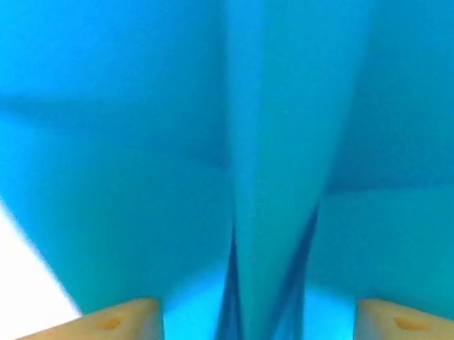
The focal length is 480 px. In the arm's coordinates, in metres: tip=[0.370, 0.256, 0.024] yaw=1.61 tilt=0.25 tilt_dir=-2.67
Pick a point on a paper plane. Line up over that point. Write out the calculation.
Paper plane: pixel (269, 91)
Spot straight below the gripper: (261, 312)
Error right in the image ≈ 0.002 m
Error up in the image ≈ 0.044 m
Image right, in the arm's axes = (cos(yaw), sin(yaw)) = (cos(1.61), sin(1.61)) = (-0.039, 0.999)
Image up, in the arm's axes = (-sin(yaw), cos(yaw)) = (-0.999, -0.039)
Move = error right × image right + error up × image up = 0.002 × (-0.039, 0.999) + 0.044 × (-0.999, -0.039) = (-0.044, 0.000) m
Goal = tip + move = (0.370, 0.256) + (-0.044, 0.000) = (0.326, 0.256) m
Length of the move = √((-0.044)² + 0.000²) = 0.044 m
Lined up before the move (within 0.02 m)? 0.044 ≥ 0.02, so no
